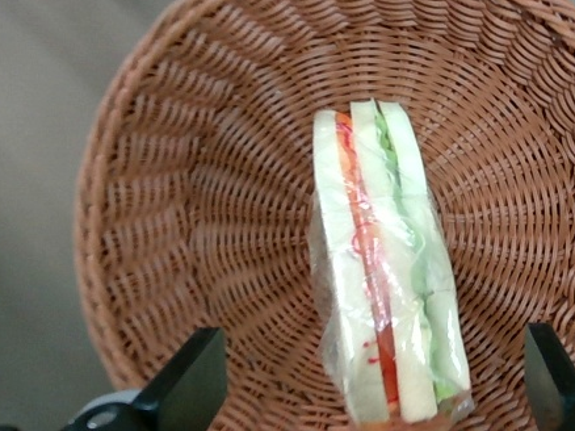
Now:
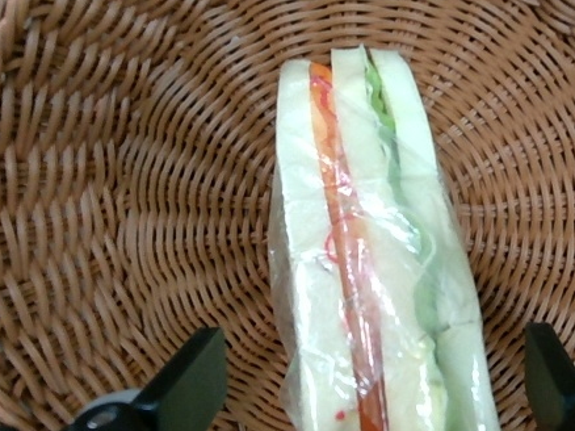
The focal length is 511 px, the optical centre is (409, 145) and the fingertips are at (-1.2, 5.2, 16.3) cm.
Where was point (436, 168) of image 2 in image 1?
[426, 189]
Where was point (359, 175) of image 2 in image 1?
[373, 194]
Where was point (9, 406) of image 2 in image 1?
[127, 361]
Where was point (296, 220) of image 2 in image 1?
[331, 225]
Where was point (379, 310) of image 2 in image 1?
[388, 283]
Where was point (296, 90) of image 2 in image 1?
[326, 133]
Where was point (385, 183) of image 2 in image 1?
[391, 200]
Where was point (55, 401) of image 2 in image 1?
[154, 360]
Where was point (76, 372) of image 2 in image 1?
[166, 341]
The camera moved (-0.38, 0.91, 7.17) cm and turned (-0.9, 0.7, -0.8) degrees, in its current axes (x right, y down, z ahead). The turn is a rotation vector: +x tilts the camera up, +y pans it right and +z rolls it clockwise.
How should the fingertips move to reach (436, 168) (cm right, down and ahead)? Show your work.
Same point in image 1: (426, 189)
Lens distortion: small
Corrected for the turn = (426, 189) rotated by (0.9, -0.7, 0.8) degrees = (419, 181)
Shift in x = 419 − 436 = -17 px
Pixels from centre = 419 − 409 = 10 px
Depth = (focal length × move right − pixels from centre × move ahead) / shift = (511 × (-0.38) − 10 × 7.17) / (-17) = (-194.18 − 71.7) / (-17) = -265.88 / (-17) = 15.6 cm
Right of the camera = (x − centre x) × depth / focal length = (436 − 409) × 15.6 / 511 = 0.8 cm
Down from the camera = (y − centre y) × depth / focal length = (168 − 145) × 15.6 / 511 = 0.7 cm
From the fingertips = (right, down, depth) − fingertips = (0.8, 0.7, 15.6) − (-1.2, 5.2, 16.3) = (2.0, -4.5, -0.7) cm
Would the fingertips close on that exact spot? no
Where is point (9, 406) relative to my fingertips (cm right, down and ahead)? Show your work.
Same point in image 1: (127, 361)
Lens distortion: small
Corrected for the turn = (127, 361) rotated by (0.9, -0.7, 0.8) degrees = (118, 349)
Shift in x = 118 − 9 = 109 px
Pixels from centre = 118 − 409 = -291 px
Depth = (focal length × move right − pixels from centre × move ahead) / shift = (511 × (-0.38) − (-291) × 7.17) / 109 = (-194.18 − (-2086.47)) / 109 = 1892.29 / 109 = 17.4 cm
Right of the camera = (x − centre x) × depth / focal length = (9 − 409) × 17.4 / 511 = -13.6 cm
Down from the camera = (y − centre y) × depth / focal length = (406 − 145) × 17.4 / 511 = 8.9 cm
From the fingertips = (right, down, depth) − fingertips = (-13.6, 8.9, 17.4) − (-1.2, 5.2, 16.3) = (-12.4, 3.7, 1.1) cm
Would the fingertips close on that exact spot? no
